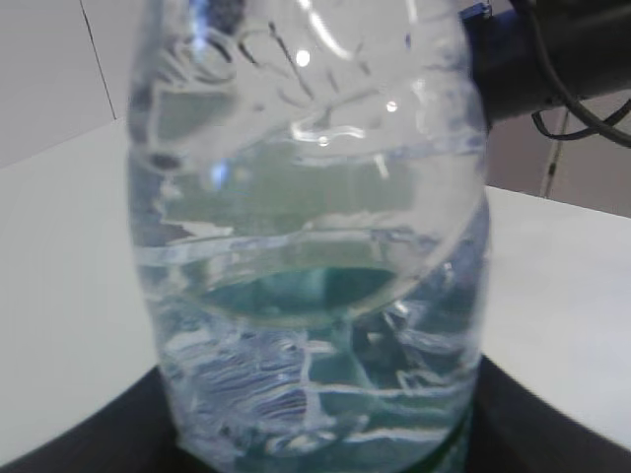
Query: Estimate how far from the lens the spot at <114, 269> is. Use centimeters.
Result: 63.0 cm
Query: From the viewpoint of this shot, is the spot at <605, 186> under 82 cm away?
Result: no
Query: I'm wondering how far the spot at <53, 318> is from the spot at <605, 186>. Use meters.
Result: 1.663 m
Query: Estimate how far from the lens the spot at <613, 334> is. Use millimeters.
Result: 495 mm
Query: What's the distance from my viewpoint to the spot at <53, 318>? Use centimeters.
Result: 56.0 cm
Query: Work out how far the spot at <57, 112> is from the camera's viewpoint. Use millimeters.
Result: 937 mm
